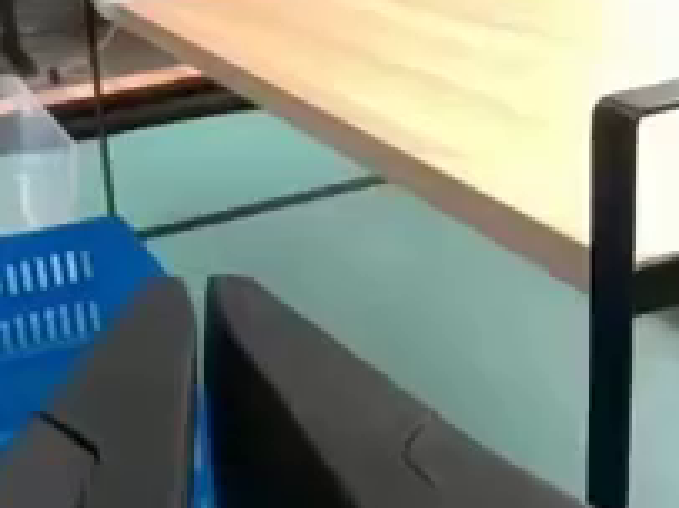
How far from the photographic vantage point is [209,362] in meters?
0.095

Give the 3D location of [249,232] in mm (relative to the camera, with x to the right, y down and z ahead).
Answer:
(-52, -12, 609)

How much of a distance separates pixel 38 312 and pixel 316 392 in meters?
0.431

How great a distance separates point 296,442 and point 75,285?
1.422ft

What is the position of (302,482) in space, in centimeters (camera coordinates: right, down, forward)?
(-0.3, 1.5, 7.7)

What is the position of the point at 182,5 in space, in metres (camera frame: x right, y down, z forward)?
(-0.073, -0.116, 0.498)

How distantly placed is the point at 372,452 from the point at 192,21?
1.352ft

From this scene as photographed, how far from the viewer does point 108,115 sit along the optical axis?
79.2 centimetres

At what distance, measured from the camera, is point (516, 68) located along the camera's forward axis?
365 mm

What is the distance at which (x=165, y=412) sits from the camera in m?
0.077

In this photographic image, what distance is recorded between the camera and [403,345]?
49.2 cm

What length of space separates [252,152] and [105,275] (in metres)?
0.253

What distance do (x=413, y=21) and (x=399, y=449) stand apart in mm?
374

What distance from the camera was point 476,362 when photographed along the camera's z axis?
1.562ft

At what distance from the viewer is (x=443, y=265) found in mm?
561

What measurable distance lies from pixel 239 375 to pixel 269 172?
0.612 meters

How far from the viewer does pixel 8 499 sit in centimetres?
6.3

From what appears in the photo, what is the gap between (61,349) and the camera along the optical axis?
39.2 cm
